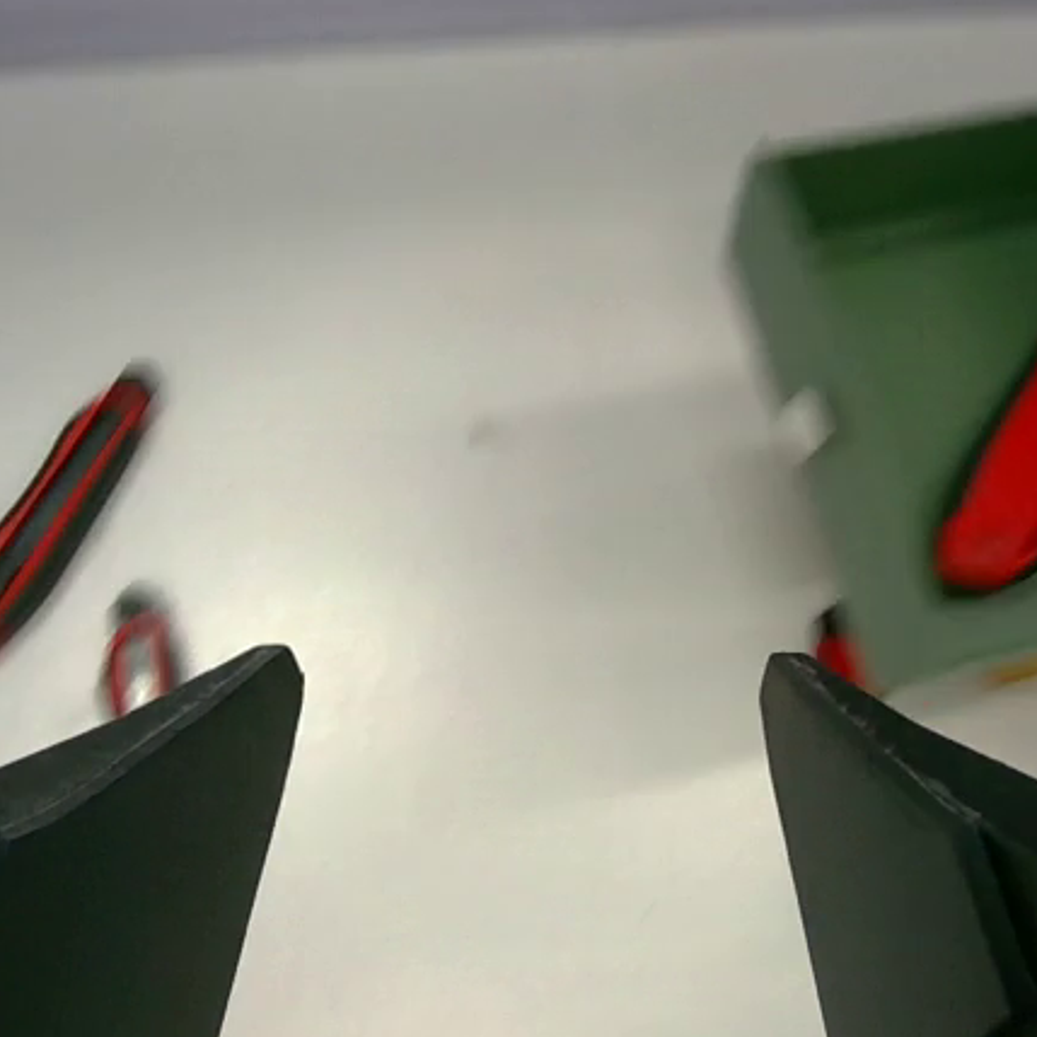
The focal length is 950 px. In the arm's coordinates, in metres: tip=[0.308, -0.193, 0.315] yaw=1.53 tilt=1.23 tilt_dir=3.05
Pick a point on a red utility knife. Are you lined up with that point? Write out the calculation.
Red utility knife: at (1001, 533)
Where the gripper would land if it went straight down: (470, 817)
Offset right in the image ≈ 0.168 m
Offset up in the image ≈ 0.080 m
Image right, in the arm's axes = (cos(yaw), sin(yaw)) = (cos(1.53), sin(1.53)) = (0.041, 0.999)
Image up, in the arm's axes = (-sin(yaw), cos(yaw)) = (-0.999, 0.041)
Move = offset right × image right + offset up × image up = 0.168 × (0.041, 0.999) + 0.080 × (-0.999, 0.041) = (-0.073, 0.171) m
Goal = tip + move = (0.308, -0.193) + (-0.073, 0.171) = (0.235, -0.022) m
Distance to move = √((-0.073)² + 0.171²) = 0.186 m
Lined up (within 0.02 m)? 0.186 ≥ 0.02, so no
